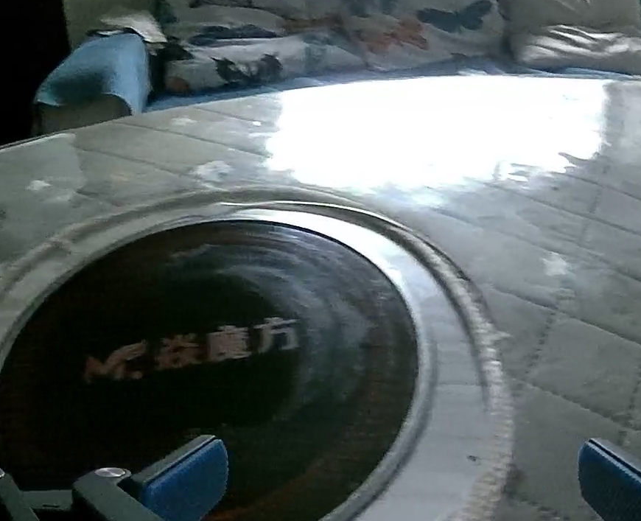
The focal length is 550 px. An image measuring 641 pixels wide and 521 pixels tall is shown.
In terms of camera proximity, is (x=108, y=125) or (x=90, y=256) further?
(x=108, y=125)

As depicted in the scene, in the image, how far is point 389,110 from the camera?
0.494 meters

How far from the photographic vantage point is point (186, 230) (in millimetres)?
356

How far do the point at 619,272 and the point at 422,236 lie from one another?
0.398 feet

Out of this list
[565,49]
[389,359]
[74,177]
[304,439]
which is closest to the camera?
[304,439]

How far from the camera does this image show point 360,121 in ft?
1.560

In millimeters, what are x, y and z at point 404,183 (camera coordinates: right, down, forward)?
(58, -55, 382)

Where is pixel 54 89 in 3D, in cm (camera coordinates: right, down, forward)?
(-64.3, -41.0, 115.5)

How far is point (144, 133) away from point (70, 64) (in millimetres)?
970

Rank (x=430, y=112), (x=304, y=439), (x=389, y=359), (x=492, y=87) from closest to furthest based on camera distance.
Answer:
(x=304, y=439) → (x=389, y=359) → (x=430, y=112) → (x=492, y=87)

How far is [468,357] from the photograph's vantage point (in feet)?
0.806

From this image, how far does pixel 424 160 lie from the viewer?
0.409 meters

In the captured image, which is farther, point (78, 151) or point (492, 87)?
point (492, 87)

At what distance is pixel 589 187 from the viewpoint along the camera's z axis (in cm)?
37.2

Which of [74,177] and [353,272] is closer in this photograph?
[353,272]

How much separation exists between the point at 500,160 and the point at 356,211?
13.5 centimetres

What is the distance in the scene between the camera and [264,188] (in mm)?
389

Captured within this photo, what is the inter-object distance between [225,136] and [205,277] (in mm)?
193

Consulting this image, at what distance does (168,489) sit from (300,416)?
12.2 centimetres

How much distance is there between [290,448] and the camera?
218 millimetres

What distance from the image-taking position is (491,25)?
171.1 centimetres

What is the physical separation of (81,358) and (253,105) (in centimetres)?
33.0

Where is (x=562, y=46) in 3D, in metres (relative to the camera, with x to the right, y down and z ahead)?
(0.793, -0.752, 1.642)
